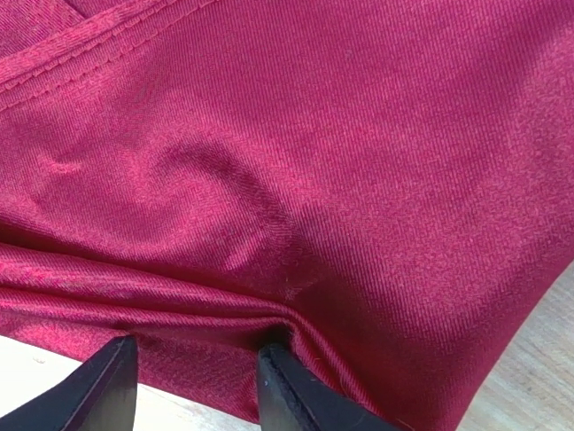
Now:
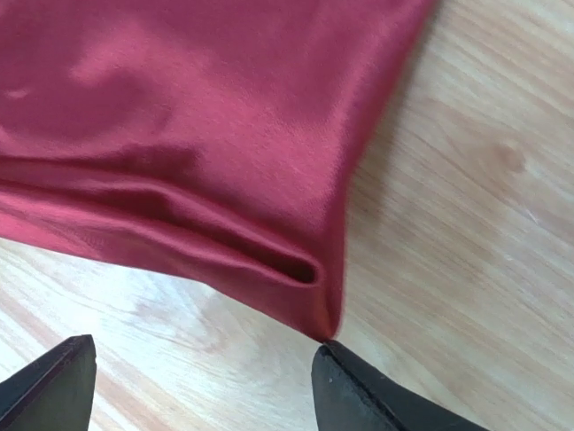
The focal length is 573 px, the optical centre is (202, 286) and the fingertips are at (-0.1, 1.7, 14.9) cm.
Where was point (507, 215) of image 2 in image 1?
out of view
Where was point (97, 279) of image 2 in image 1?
[191, 427]
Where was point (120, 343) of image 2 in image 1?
out of view
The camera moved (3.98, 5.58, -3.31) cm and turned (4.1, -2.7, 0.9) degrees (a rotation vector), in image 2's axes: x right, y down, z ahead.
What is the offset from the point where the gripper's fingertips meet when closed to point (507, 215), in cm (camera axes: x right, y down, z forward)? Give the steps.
In image 1: out of view, so can't triangulate
Depth by eye ≈ 15.4 cm
Right of the camera = (x - centre x) × depth / focal length = (507 - 202) × 15.4 / 573 = 8.2 cm
Down from the camera = (y - centre y) × depth / focal length = (215 - 286) × 15.4 / 573 = -1.9 cm
From the fingertips = (right, down, depth) - fingertips = (8.2, -1.9, 15.4) - (-0.1, 1.7, 14.9) = (8.3, -3.6, 0.5) cm
Would closing now pinch that exact spot? no
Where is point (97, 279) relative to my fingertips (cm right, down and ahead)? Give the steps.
In image 1: (191, 427)
Lens distortion: small
Without the rotation = (191, 427) rotated by (-4.1, 2.7, -0.9) degrees = (221, 471)
Disparity in y = 471 - 279 = 192 px
Pixels from centre = 471 - 286 = 185 px
Depth = (focal length × move down - pixels from centre × move ahead) / disparity = (573 × 5.58 - 185 × (-3.31)) / 192 = (3197.34 - (-612.35)) / 192 = 3809.69 / 192 = 19.8 cm
Right of the camera = (x - centre x) × depth / focal length = (97 - 202) × 19.8 / 573 = -3.6 cm
Down from the camera = (y - centre y) × depth / focal length = (279 - 286) × 19.8 / 573 = -0.2 cm
From the fingertips = (right, down, depth) - fingertips = (-3.6, -0.2, 19.8) - (-0.1, 1.7, 14.9) = (-3.5, -1.9, 4.9) cm
Would closing now pinch that exact spot? no
